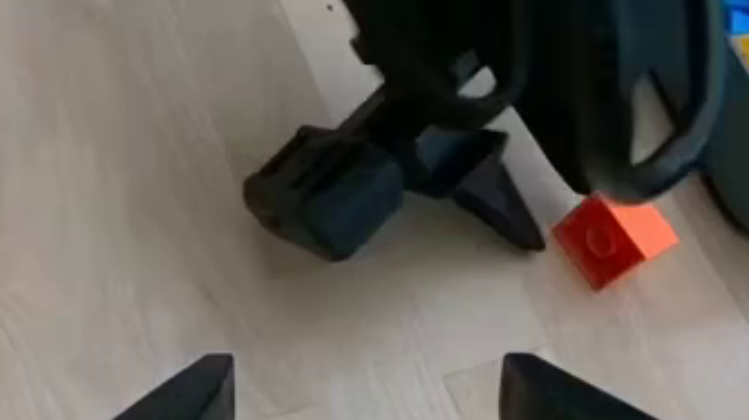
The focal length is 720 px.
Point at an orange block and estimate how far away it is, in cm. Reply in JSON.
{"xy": [611, 233], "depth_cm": 27.6}
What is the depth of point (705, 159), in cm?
32.4
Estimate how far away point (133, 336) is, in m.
0.24
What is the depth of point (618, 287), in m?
0.29
